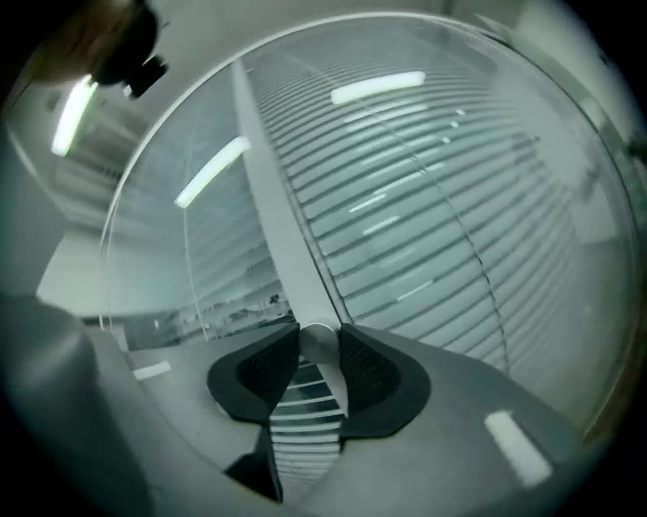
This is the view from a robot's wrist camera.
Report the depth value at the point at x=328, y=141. 162 mm
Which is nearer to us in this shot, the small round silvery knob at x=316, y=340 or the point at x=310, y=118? The small round silvery knob at x=316, y=340
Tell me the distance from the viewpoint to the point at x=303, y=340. 96 mm
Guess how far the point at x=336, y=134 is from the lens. 160 mm
